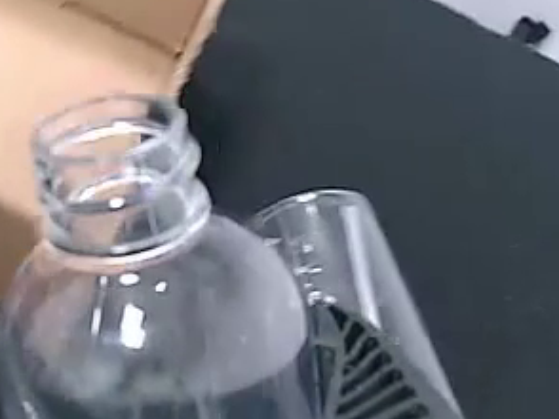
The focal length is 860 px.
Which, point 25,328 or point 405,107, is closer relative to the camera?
point 25,328

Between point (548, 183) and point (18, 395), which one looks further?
point (548, 183)

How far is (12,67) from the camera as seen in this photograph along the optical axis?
273 millimetres

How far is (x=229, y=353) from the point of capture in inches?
4.22

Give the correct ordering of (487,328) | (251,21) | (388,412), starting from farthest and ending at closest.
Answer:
(251,21)
(487,328)
(388,412)

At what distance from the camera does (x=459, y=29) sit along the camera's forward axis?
15.71 inches

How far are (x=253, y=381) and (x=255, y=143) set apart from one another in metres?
0.195

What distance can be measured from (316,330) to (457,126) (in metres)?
0.247

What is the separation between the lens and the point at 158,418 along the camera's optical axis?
0.351ft

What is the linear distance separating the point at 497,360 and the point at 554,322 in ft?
0.110

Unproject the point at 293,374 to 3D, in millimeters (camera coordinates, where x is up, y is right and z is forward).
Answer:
(-21, 2, 113)

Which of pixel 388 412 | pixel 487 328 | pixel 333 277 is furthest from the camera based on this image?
pixel 487 328

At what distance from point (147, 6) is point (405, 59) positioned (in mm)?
118

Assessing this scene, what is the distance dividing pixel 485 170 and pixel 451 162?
0.015 meters

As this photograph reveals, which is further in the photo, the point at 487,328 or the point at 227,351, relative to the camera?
the point at 487,328

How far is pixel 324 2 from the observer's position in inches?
14.62

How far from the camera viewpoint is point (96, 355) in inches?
4.14

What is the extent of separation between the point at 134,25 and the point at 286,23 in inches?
2.69

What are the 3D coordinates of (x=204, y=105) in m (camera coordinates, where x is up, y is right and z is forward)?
(0.036, -0.026, 0.300)

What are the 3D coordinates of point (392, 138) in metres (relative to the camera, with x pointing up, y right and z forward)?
(0.027, 0.042, 0.331)

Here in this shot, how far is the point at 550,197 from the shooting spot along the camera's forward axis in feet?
1.137

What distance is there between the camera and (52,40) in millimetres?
289

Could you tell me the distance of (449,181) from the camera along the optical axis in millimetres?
329
